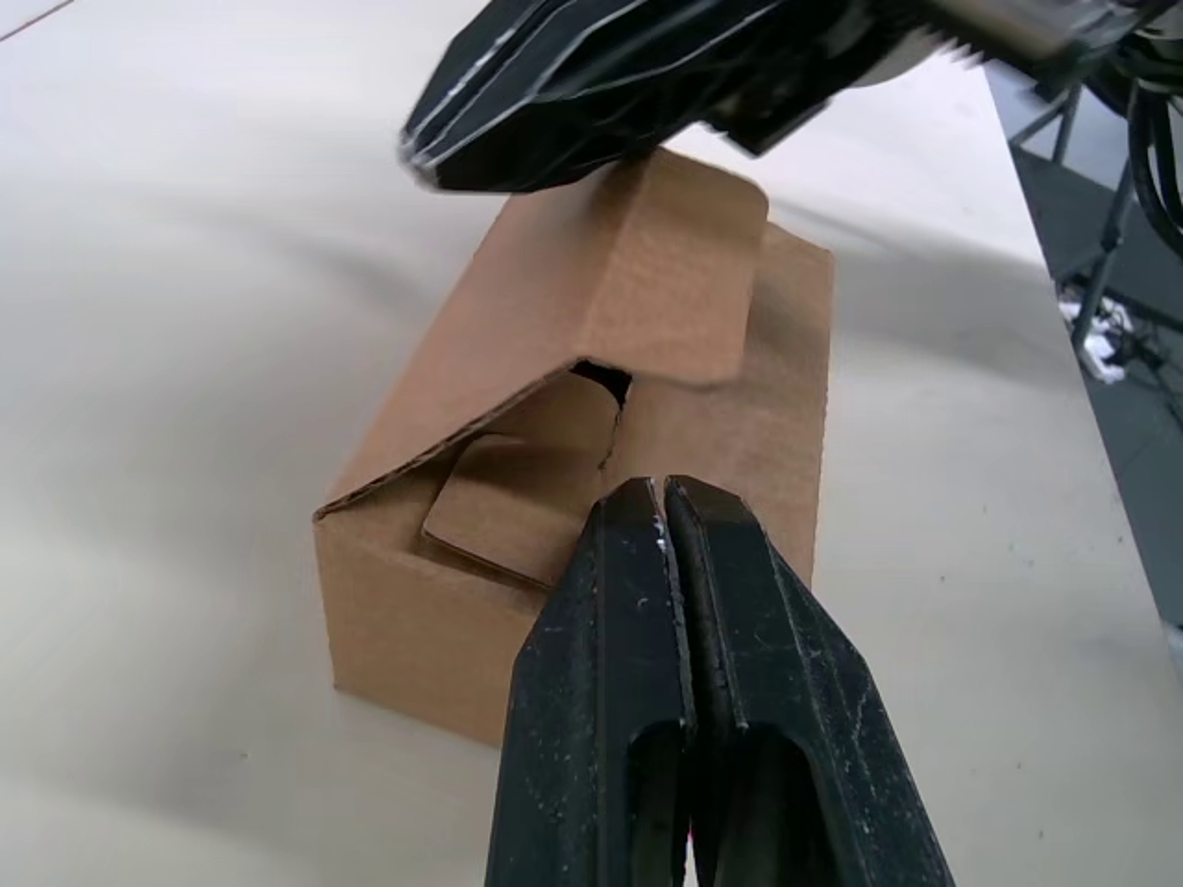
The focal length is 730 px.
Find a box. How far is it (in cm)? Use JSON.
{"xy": [631, 328], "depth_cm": 9.7}
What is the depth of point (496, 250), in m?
0.130
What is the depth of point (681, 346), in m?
0.099
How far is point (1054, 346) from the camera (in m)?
0.277
